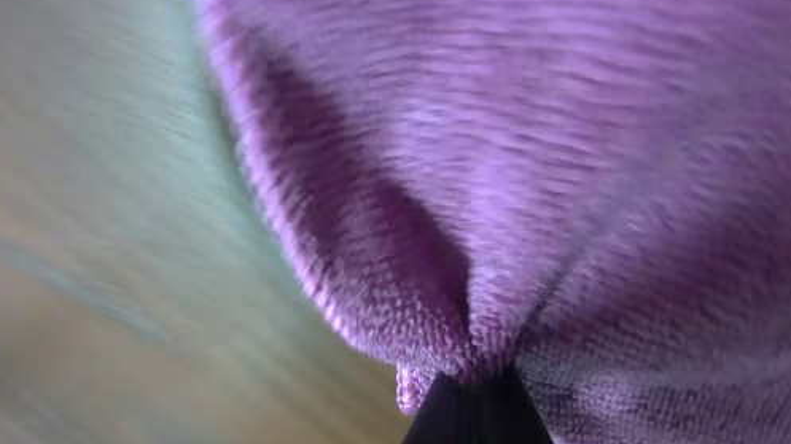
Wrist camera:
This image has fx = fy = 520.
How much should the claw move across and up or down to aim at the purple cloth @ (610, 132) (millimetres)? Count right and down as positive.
19, -52

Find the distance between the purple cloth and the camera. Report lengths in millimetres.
67

